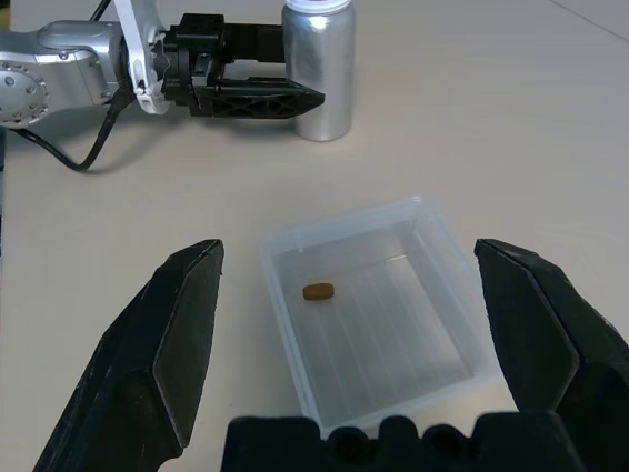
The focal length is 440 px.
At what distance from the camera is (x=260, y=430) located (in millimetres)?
61

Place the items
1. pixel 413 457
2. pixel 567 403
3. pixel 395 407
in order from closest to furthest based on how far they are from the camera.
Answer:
pixel 413 457 < pixel 567 403 < pixel 395 407

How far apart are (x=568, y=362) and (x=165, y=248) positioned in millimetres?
259

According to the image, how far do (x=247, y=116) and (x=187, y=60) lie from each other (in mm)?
56

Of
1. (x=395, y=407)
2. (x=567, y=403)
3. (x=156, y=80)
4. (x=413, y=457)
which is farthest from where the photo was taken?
(x=156, y=80)

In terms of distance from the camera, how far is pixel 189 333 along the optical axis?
9.3 cm

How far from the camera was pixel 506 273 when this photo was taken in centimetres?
10.7

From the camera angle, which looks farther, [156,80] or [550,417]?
[156,80]

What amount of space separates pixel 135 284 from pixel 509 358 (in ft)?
0.765

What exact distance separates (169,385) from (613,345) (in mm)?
82

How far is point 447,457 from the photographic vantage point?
62 mm

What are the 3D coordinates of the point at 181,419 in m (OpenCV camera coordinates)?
(-0.026, 0.036, 0.086)

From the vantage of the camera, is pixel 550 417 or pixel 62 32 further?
pixel 62 32

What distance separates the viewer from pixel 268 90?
12.01 inches

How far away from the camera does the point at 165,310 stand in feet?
0.284

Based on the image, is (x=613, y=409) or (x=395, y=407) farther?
(x=395, y=407)

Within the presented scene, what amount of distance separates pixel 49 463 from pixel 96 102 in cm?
30.9

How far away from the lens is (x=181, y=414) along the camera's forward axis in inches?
3.39

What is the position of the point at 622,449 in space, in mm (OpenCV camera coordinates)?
(51, 35, 71)

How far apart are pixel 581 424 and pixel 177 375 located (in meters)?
0.077

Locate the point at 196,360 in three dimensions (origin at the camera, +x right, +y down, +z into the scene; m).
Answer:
(-0.026, 0.027, 0.096)

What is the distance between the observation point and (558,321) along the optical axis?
0.280 ft

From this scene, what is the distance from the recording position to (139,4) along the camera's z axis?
0.278 m
